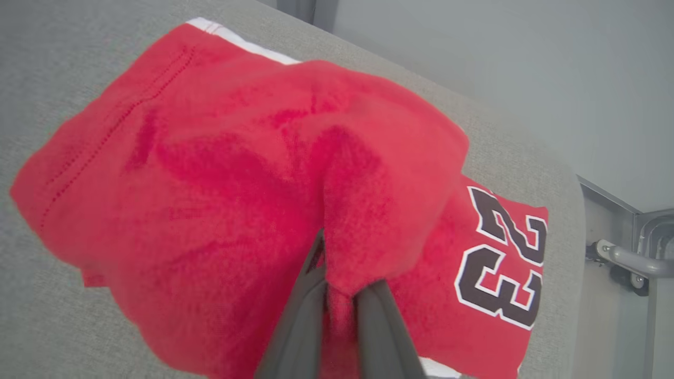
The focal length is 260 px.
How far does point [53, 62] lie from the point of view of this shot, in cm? 20.0cm
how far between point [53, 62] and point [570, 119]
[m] 0.712m
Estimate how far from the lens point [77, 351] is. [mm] 147mm
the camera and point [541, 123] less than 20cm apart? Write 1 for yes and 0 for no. 0
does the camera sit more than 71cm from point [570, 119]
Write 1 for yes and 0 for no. 0
